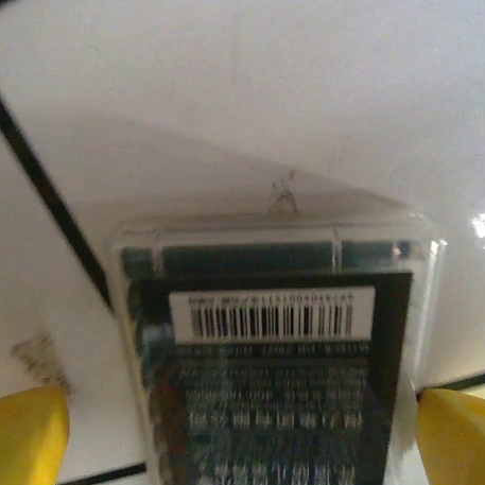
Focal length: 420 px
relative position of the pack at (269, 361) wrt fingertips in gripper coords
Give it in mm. right 5 / up 21 / back 8
